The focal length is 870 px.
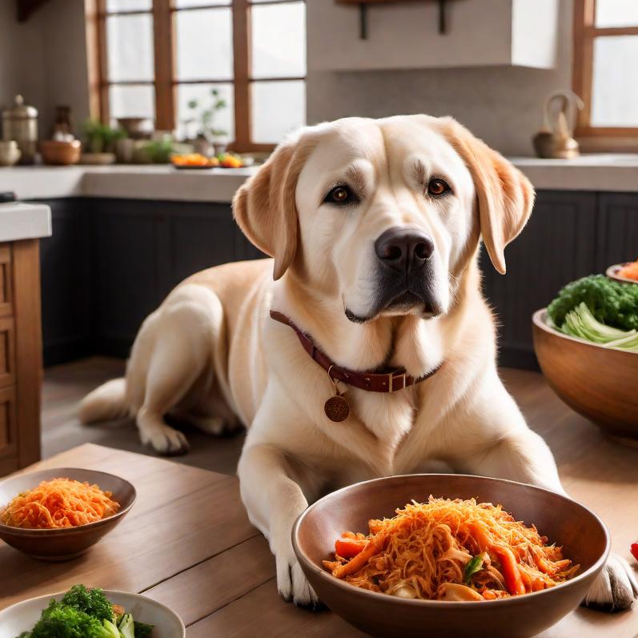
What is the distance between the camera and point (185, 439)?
2433 mm

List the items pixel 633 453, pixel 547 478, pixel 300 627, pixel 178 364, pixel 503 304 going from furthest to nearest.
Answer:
pixel 503 304
pixel 178 364
pixel 633 453
pixel 547 478
pixel 300 627

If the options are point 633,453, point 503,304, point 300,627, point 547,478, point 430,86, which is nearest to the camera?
point 300,627

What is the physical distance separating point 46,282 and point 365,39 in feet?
7.26

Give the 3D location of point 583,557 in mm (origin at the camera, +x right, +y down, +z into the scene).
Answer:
(297, 267, 969)

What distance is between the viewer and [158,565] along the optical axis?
1146 millimetres

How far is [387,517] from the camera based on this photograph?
3.62ft

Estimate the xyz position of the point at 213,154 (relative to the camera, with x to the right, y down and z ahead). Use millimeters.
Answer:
(-654, -1022, 5419)

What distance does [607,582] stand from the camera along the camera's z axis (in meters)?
1.02

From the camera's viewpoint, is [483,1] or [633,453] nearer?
[633,453]

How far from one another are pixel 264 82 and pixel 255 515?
15.6 feet

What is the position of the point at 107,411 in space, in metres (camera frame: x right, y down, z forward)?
(-0.71, 0.31, 2.96)

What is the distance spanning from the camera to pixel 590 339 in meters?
1.66

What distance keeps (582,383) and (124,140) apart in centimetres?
463

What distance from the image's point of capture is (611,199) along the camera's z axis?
379cm

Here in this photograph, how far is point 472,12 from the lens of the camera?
445 centimetres

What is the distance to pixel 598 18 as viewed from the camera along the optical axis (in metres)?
4.73

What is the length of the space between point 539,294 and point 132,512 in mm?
3057

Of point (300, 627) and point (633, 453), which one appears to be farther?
point (633, 453)

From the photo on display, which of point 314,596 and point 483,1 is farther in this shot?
point 483,1

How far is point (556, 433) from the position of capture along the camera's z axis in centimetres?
176

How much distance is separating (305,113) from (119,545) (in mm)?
4570

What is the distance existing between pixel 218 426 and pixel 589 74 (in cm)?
329
